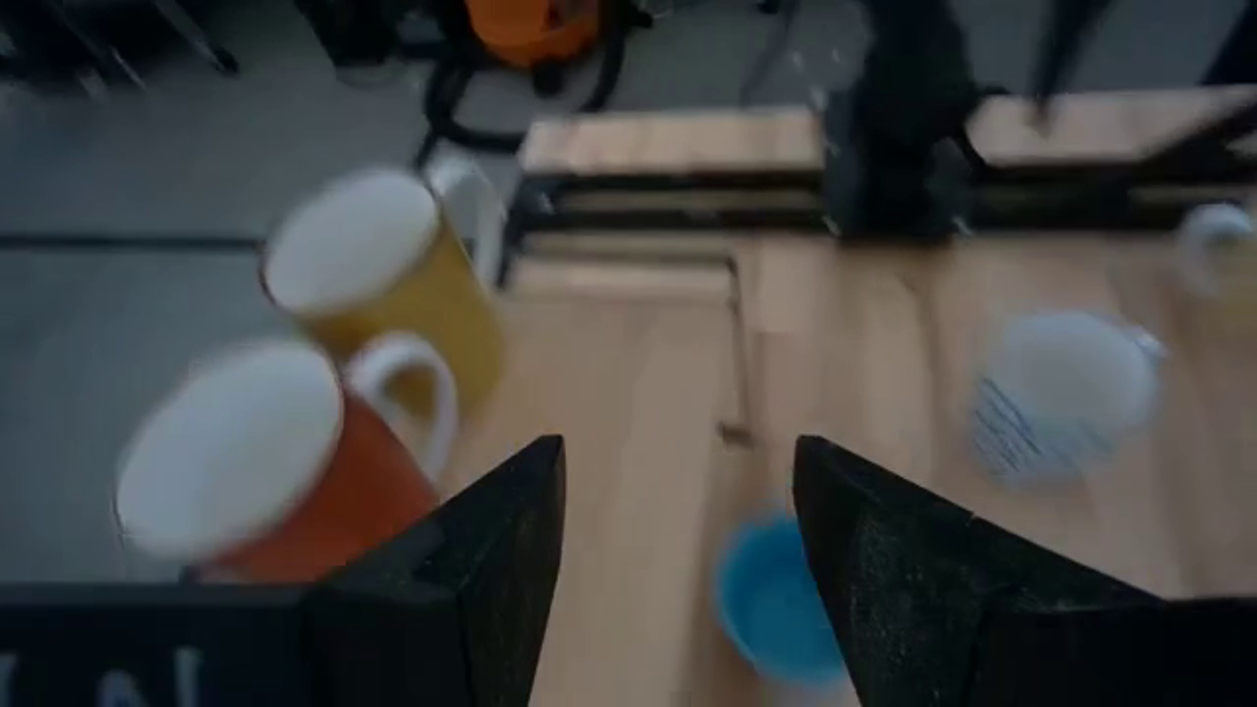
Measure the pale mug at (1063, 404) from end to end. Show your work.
True size ≈ 10.0 cm
Edges: (1056, 475), (1074, 313)
Size in the image = √((1074 − 1056)² + (475 − 313)²) = 163 px
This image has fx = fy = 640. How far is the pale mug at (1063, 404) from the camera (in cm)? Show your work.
Distance = focal length × true size ÷ size in the image = 640 × 10.0 ÷ 163 = 39.3 cm
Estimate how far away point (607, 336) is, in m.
0.374
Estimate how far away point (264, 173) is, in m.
2.268
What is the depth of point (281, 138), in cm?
237.4
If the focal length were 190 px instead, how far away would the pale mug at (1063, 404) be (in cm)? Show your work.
Distance = focal length × true size ÷ size in the image = 190 × 10.0 ÷ 163 = 11.7 cm
